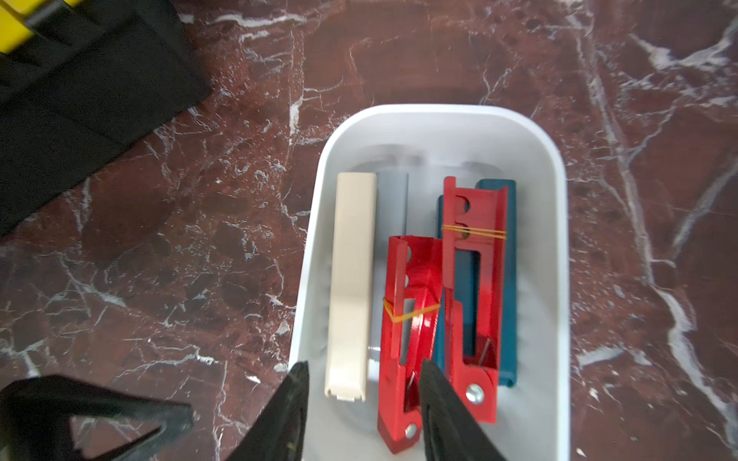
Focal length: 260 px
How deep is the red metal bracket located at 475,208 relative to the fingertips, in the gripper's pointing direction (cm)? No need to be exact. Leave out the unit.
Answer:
12
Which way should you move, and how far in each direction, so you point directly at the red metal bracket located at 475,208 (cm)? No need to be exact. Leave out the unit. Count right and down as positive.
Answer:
[8, -1]
